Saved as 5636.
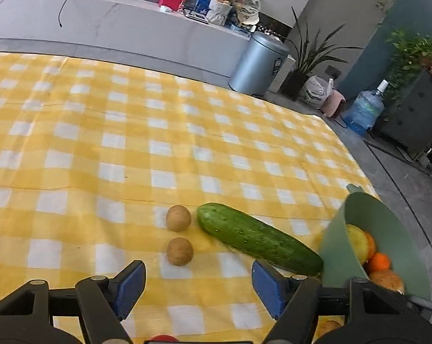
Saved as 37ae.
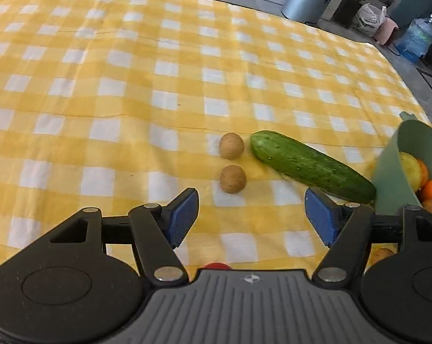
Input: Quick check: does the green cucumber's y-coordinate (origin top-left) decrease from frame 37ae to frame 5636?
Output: no
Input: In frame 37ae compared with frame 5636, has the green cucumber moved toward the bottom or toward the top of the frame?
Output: toward the top
